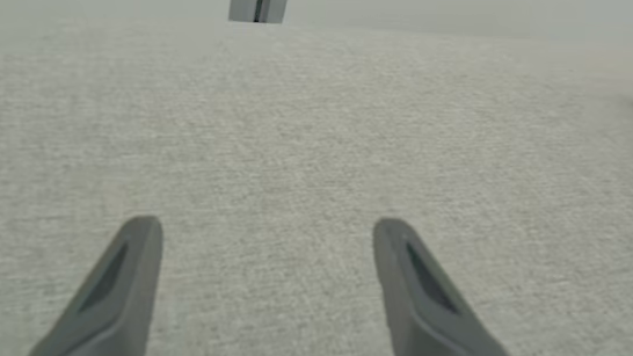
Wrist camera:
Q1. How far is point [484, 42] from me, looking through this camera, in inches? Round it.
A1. 15

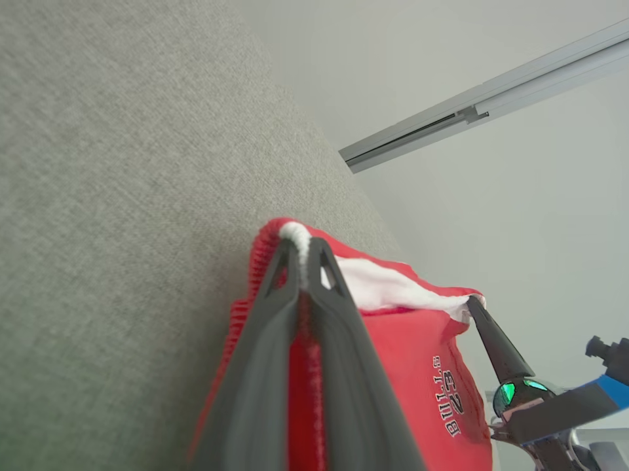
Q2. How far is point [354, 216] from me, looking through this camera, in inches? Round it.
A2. 11

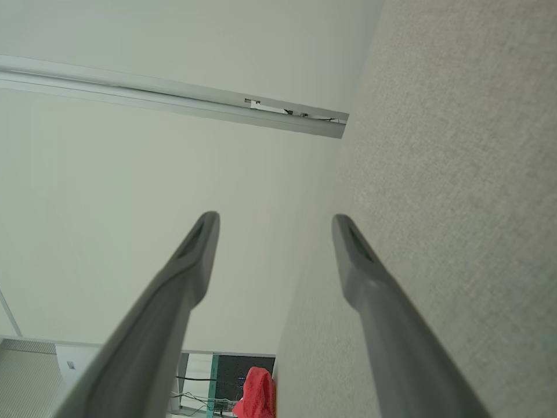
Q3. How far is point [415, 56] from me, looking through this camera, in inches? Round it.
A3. 9

